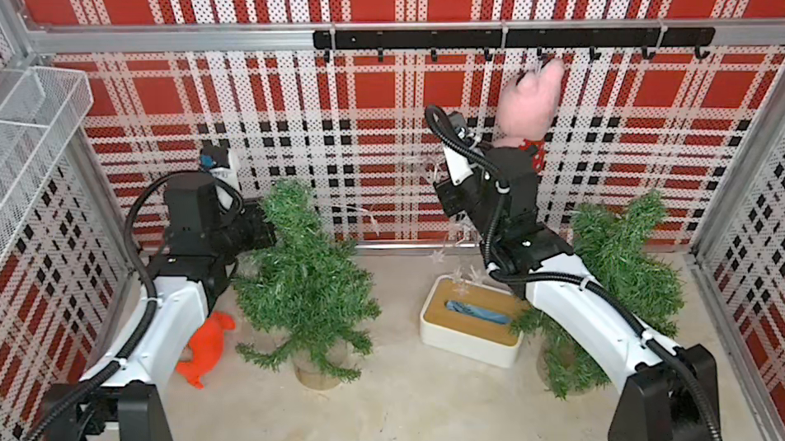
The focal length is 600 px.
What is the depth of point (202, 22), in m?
0.909
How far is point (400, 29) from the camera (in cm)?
93.2
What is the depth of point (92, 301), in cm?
115.1
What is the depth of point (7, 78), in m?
0.875
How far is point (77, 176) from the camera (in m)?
1.086
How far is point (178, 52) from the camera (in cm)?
95.3
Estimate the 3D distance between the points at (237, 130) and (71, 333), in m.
0.465
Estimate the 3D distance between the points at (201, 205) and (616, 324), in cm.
48.8
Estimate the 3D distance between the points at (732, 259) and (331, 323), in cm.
82.9
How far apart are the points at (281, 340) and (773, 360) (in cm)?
84.8
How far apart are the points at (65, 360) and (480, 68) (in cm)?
86.3
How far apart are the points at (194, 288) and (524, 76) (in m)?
0.583
